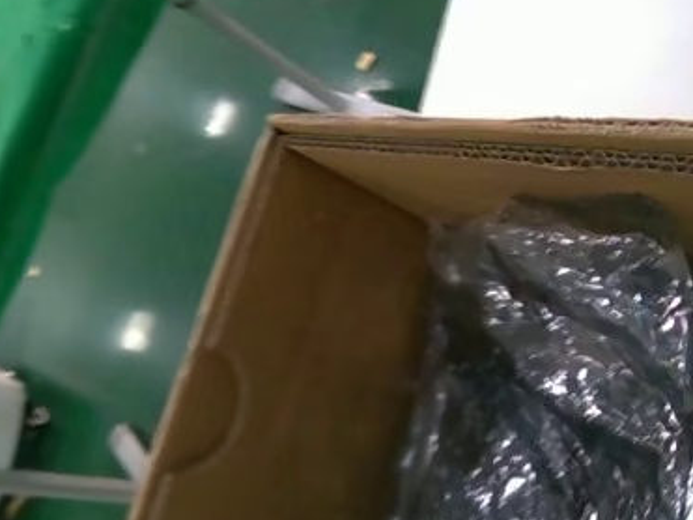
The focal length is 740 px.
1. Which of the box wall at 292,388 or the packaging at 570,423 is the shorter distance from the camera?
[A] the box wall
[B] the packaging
B
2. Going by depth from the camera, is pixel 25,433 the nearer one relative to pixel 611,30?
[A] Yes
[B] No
B
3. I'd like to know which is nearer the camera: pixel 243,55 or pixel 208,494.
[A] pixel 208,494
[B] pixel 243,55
A
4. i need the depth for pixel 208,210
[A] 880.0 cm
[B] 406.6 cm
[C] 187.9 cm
C
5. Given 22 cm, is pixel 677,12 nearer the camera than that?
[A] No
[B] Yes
A
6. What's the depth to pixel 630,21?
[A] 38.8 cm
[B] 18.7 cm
A
